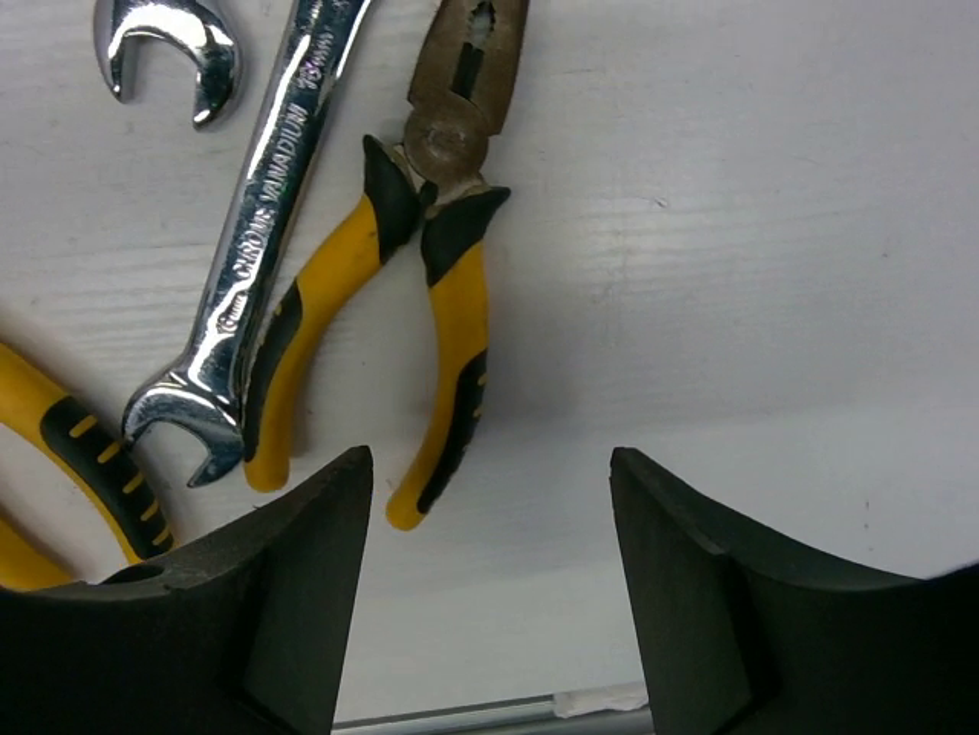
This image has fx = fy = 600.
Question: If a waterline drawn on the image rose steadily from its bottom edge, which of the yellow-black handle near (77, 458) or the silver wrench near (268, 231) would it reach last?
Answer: the silver wrench

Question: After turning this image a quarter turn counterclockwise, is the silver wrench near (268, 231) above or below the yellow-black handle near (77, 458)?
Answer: above

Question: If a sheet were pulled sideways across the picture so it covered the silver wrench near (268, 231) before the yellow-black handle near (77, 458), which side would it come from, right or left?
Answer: right

